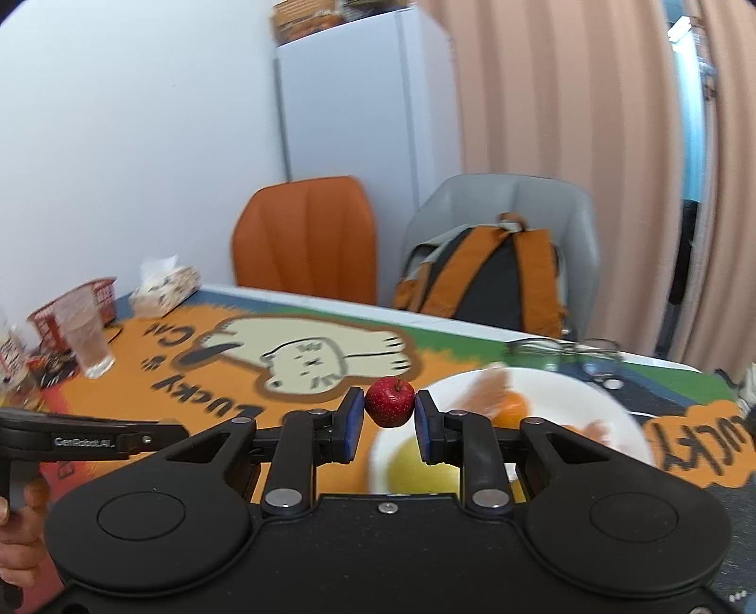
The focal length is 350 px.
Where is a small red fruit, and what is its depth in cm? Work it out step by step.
Pixel: (390, 402)
Opposite edges: (390, 377), (390, 428)
Apparent span = 428 - 377 = 51 px
Actual span ≈ 1.9 cm
Depth = focal length × actual span / apparent span = 350 × 1.9 / 51 = 13.0 cm
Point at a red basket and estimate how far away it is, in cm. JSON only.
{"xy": [103, 300], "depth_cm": 54.8}
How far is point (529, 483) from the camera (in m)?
0.075
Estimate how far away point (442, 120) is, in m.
1.042
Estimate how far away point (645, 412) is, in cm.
26.9
